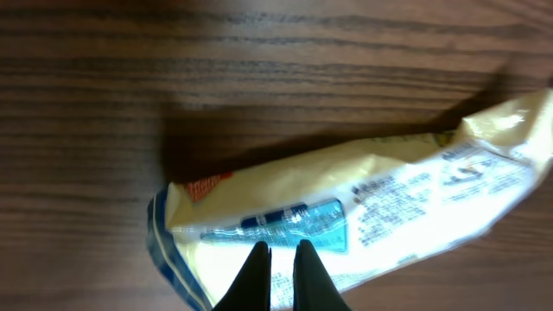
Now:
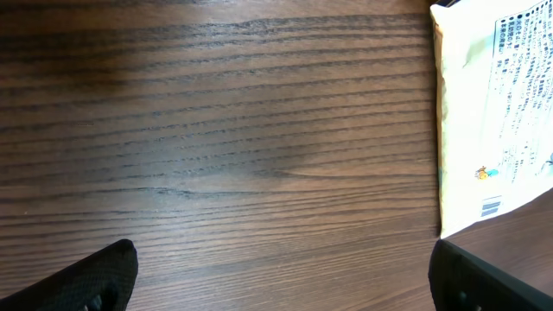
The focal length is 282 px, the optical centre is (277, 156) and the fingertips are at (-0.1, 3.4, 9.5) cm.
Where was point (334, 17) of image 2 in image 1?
[402, 68]
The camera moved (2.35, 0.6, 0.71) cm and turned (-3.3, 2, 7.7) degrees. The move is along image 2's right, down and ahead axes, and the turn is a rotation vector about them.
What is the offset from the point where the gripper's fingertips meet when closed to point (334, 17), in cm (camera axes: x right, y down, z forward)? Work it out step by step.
Match in image 1: (402, 68)
Lens distortion: small
With the camera's turn undone = (402, 68) rotated by (3.3, -2, -7.7) degrees = (379, 36)
Disparity in x = 379 - 334 = 45 px
Pixels from centre = 379 - 277 = 102 px
Depth = (focal length * move right - pixels from centre * move ahead) / disparity = (282 * 2.35 - 102 * 0.71) / 45 = (662.7 - 72.42) / 45 = 590.28 / 45 = 13.1 cm
Right of the camera = (x - centre x) * depth / focal length = (334 - 277) * 13.1 / 282 = 2.6 cm
Down from the camera = (y - centre y) * depth / focal length = (17 - 156) * 13.1 / 282 = -6.5 cm
Offset = (right, down, depth) - fingertips = (2.6, -6.5, 13.1) - (-0.1, 3.4, 9.5) = (2.7, -9.9, 3.6) cm
Would closing now pinch that exact spot? no
